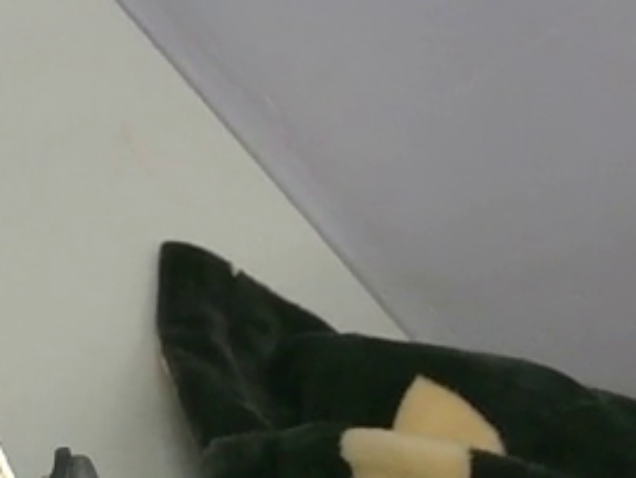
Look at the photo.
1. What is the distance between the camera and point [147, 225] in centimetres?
58.3
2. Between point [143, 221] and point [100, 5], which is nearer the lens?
point [143, 221]
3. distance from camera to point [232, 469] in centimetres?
42.6
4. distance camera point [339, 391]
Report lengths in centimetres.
44.2
